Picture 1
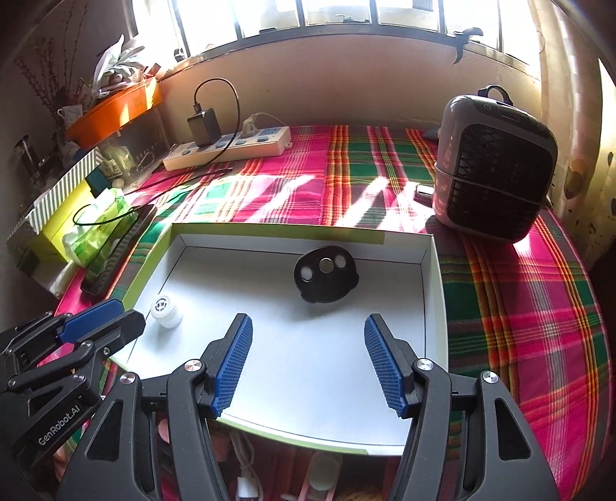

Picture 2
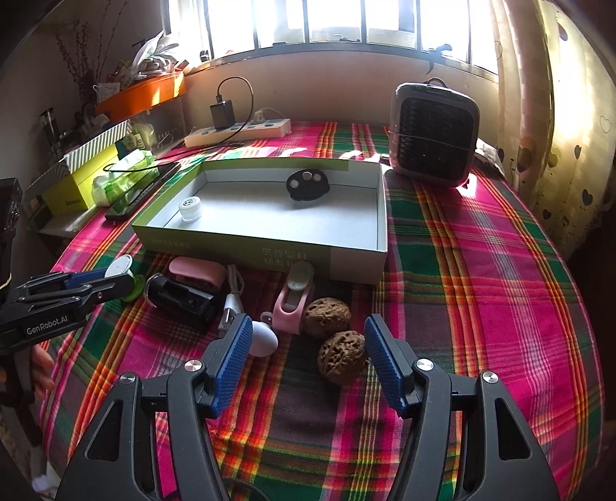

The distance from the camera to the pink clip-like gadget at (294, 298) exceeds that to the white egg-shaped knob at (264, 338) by 2.1 cm.
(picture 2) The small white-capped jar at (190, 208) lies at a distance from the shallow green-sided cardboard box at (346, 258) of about 18.0 cm.
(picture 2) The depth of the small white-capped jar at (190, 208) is 23.4 cm.
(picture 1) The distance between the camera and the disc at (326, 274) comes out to 16.9 cm.
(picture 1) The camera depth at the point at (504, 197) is 14.4 cm.
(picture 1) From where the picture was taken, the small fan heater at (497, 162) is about 13.0 cm away.
